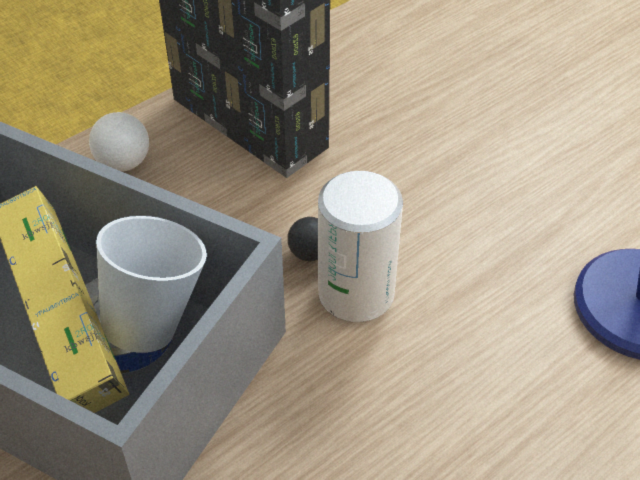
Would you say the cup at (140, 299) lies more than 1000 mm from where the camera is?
no
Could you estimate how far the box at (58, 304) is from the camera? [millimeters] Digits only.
709
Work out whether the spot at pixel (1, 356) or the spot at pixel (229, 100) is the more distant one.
spot at pixel (229, 100)
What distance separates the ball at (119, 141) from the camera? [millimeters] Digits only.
892
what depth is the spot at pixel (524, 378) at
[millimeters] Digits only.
774
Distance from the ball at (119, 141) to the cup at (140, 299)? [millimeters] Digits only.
252
